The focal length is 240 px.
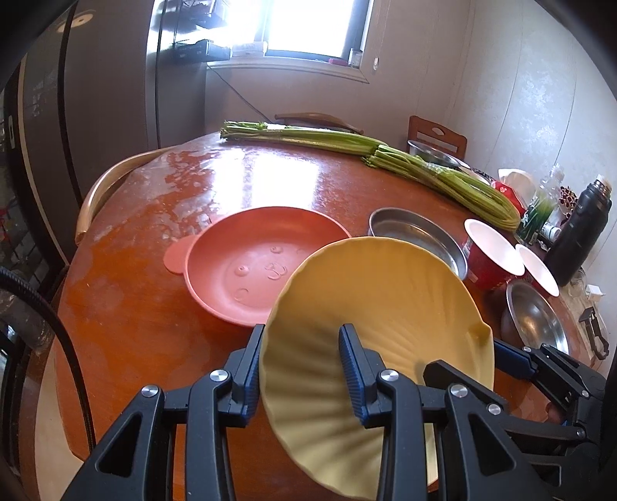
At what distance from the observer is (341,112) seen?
1147 mm

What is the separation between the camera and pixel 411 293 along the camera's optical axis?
0.476ft

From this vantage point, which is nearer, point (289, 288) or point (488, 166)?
point (289, 288)

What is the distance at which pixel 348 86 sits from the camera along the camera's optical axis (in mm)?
1033

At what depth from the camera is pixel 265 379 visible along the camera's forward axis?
9.2 cm

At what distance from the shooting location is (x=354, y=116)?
45.86 inches

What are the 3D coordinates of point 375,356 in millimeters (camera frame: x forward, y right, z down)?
(92, 29, 36)

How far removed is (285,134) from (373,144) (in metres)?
0.21

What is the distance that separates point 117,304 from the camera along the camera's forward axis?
0.522ft

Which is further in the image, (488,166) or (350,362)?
(488,166)

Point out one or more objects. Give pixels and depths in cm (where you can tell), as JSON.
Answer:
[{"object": "yellow shell-shaped plate", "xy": [378, 293], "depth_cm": 14.2}, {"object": "pink plate", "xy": [247, 266], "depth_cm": 21.1}, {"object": "dark fridge", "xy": [96, 96]}, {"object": "round wooden table", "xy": [147, 308], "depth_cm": 16.4}, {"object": "black flask", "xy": [582, 231]}]

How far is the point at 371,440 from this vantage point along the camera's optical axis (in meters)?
0.09

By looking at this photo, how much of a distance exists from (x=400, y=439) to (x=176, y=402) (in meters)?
0.07

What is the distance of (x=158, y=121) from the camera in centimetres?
61.5

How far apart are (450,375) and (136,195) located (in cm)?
41.5

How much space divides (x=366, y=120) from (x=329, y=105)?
0.793 feet

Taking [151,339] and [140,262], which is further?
[140,262]

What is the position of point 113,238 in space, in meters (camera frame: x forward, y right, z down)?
(0.213, -0.230, -0.037)
